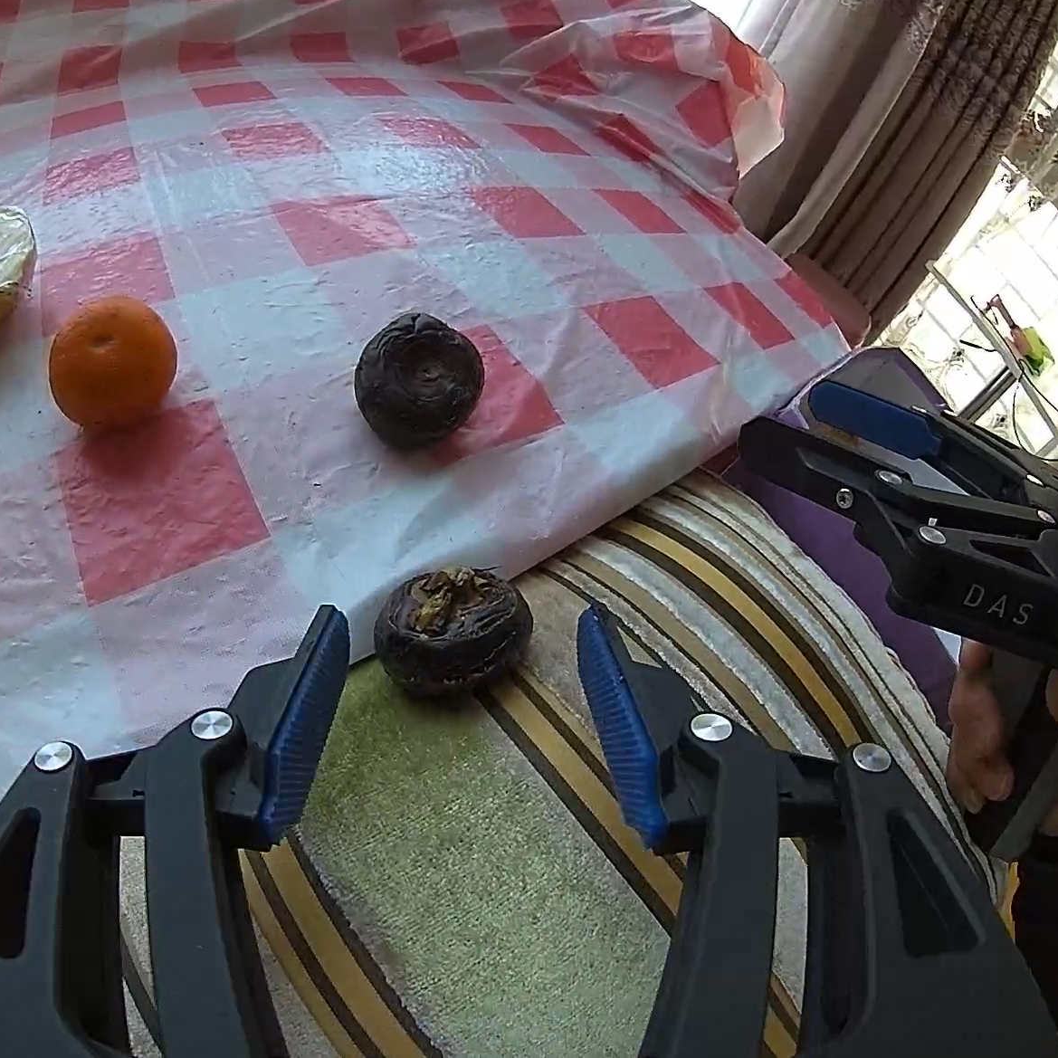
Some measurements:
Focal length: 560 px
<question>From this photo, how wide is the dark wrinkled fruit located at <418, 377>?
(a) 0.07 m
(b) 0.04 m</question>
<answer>b</answer>
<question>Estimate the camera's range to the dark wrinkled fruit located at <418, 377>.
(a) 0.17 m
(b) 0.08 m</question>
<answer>a</answer>
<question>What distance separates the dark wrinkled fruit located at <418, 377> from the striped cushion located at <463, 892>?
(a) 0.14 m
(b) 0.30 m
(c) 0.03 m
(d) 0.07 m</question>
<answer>a</answer>
